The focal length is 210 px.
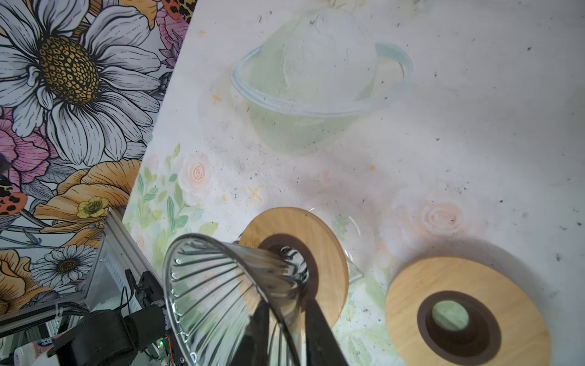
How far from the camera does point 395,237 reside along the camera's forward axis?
0.779ft

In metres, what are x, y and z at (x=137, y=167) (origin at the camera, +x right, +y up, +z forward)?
(-0.393, 0.064, 0.539)

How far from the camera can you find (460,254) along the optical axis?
21.0cm

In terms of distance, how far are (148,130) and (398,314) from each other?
616mm

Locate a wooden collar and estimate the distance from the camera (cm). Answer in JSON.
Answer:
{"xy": [285, 222], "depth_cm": 16.7}

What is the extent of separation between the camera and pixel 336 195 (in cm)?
27.0

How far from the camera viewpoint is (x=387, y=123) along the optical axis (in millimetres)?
244

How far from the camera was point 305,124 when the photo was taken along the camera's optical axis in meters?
0.293

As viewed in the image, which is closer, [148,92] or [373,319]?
[373,319]

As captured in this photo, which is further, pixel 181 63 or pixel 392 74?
pixel 181 63

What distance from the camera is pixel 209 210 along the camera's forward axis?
376 mm

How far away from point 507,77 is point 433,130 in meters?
0.070

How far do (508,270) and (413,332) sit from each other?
4.11 inches

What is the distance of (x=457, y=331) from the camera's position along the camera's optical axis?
0.207 metres

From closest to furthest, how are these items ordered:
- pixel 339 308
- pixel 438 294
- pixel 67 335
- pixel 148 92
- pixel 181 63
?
pixel 339 308 < pixel 438 294 < pixel 67 335 < pixel 181 63 < pixel 148 92

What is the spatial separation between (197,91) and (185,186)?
0.176m

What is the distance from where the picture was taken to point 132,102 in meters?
0.462

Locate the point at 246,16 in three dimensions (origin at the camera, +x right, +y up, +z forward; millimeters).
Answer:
(-68, 281, 348)
